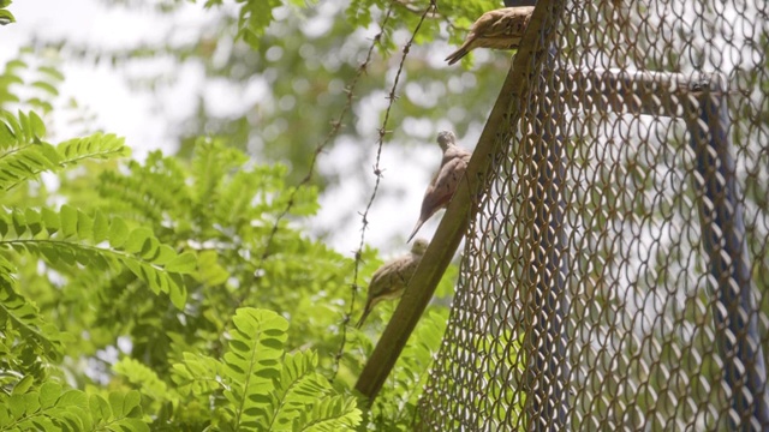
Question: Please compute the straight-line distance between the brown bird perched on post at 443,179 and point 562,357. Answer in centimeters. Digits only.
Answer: 43.5

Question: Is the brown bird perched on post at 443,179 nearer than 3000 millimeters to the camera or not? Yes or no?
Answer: Yes

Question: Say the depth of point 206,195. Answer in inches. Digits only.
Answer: 120.4

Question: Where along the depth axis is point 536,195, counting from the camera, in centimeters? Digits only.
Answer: 199.5

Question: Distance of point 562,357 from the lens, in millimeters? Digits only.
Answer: 1909

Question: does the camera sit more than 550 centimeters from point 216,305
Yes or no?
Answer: No

